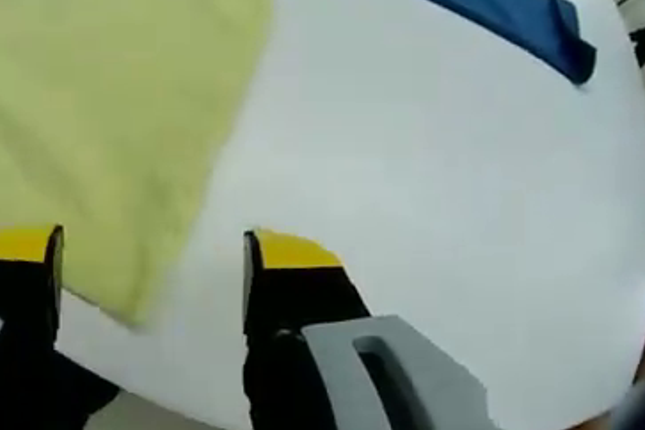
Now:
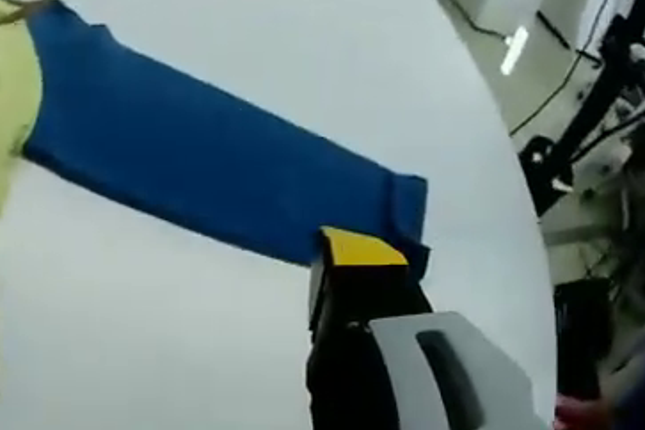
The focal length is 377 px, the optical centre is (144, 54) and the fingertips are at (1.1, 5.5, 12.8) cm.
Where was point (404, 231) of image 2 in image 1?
[573, 34]
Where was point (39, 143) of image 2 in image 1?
out of view
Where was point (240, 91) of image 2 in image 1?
out of view
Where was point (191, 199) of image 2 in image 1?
out of view
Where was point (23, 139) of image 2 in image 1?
out of view
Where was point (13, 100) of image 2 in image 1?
out of view
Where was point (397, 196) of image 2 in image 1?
[560, 10]
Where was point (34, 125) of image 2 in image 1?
out of view
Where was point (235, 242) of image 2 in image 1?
[476, 22]
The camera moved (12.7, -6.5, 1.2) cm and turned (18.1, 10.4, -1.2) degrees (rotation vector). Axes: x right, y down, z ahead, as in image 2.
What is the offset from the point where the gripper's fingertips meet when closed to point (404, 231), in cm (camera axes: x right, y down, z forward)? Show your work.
In image 1: (573, 34)
Lens distortion: too large to triangulate
Depth by eye ≈ 17.3 cm
Right of the camera ≈ 16.1 cm
Down from the camera ≈ 11.0 cm
From the fingertips = (right, down, depth) − fingertips = (16.1, 11.0, 17.3) − (1.1, 5.5, 12.8) = (15.0, 5.5, 4.5) cm
Between the fingers? no
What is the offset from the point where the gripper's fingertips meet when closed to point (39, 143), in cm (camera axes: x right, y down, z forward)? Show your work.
In image 1: out of view, so can't triangulate
Depth by eye ≈ 24.8 cm
Right of the camera ≈ -7.2 cm
Down from the camera ≈ 6.1 cm
From the fingertips = (right, down, depth) − fingertips = (-7.2, 6.1, 24.8) − (1.1, 5.5, 12.8) = (-8.3, 0.6, 12.0) cm
Between the fingers? no
